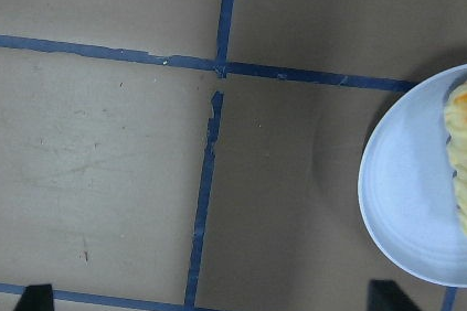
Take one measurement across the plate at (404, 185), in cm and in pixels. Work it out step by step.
Real size ≈ 19.0 cm
Edge pixels: (437, 75), (437, 282)
Apparent size = 282 - 75 = 207 px
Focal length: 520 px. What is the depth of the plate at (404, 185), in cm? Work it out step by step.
Distance from the camera = focal length × real size / apparent size = 520 × 19.0 / 207 = 47.7 cm
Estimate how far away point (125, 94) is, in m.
0.453
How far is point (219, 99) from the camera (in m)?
0.451
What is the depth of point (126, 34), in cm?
43.9
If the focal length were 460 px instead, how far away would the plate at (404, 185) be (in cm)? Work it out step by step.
Distance from the camera = focal length × real size / apparent size = 460 × 19.0 / 207 = 42.2 cm
